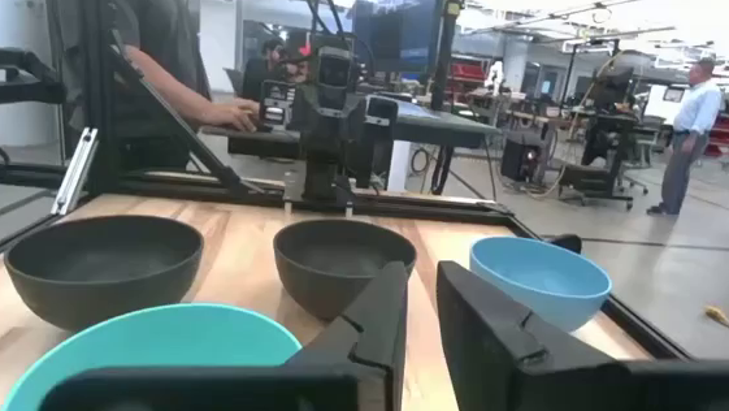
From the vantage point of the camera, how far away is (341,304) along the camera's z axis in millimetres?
394

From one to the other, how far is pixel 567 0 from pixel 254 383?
552.1 cm

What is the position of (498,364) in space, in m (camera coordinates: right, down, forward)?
(0.021, 0.025, 0.065)

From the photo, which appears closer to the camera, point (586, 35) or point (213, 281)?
point (213, 281)

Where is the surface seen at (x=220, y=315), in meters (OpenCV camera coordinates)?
(-0.102, 0.078, 0.303)

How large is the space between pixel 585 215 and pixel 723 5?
2822 mm

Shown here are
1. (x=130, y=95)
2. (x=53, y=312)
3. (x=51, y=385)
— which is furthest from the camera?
(x=130, y=95)

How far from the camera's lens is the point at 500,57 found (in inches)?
190.92

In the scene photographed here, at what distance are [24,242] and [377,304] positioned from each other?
16.29 inches

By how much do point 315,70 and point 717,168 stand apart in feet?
21.861

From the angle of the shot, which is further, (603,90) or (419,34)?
(603,90)

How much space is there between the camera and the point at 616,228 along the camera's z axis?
3.643 m

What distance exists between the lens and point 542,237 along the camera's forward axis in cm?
69.8

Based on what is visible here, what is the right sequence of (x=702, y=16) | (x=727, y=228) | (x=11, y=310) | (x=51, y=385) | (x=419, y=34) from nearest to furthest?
(x=51, y=385), (x=11, y=310), (x=419, y=34), (x=727, y=228), (x=702, y=16)

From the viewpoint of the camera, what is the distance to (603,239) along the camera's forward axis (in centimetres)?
331.2

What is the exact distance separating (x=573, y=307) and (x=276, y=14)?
14.537 ft

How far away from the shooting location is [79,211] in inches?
24.93

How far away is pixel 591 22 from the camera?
4.583 metres

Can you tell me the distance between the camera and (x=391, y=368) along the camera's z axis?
0.194 feet

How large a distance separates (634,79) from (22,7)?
17.892ft

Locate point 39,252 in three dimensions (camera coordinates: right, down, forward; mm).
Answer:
(-287, 42, 381)

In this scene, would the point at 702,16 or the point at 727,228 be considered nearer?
the point at 727,228

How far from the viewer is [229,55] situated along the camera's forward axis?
168.35 inches
